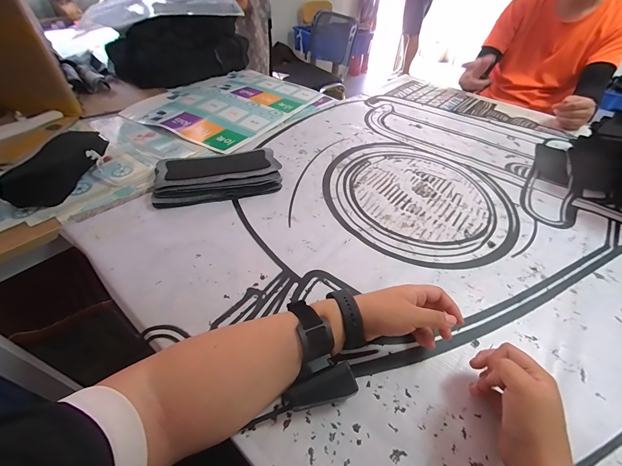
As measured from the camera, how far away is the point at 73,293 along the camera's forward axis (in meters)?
0.752

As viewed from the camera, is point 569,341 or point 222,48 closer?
point 569,341

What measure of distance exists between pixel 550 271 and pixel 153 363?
0.572 m

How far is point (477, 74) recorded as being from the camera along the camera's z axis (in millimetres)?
971

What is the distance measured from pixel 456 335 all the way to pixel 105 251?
1.738 feet

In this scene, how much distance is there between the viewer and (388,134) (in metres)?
0.766

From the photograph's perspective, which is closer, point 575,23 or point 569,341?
point 569,341

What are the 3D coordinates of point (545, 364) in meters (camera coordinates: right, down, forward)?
(0.291, 0.164, 0.356)

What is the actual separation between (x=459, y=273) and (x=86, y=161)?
0.705 meters

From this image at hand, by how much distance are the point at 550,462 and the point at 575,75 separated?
4.853 feet

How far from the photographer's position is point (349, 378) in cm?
29.7

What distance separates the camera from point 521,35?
1.145 metres

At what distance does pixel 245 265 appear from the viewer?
437 mm

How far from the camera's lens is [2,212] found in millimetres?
511

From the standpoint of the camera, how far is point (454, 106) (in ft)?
3.080

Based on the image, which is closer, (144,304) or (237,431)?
(237,431)

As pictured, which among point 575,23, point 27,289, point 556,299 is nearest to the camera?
point 556,299

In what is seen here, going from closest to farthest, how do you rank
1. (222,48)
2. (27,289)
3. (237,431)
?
(237,431), (27,289), (222,48)

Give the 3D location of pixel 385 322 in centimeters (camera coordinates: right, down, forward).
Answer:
(8.2, 9.8, 31.3)

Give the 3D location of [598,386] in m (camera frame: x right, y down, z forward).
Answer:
(0.340, 0.182, 0.339)

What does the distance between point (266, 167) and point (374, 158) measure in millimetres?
260

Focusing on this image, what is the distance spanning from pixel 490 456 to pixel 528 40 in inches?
58.15

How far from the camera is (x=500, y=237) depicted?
0.511 meters
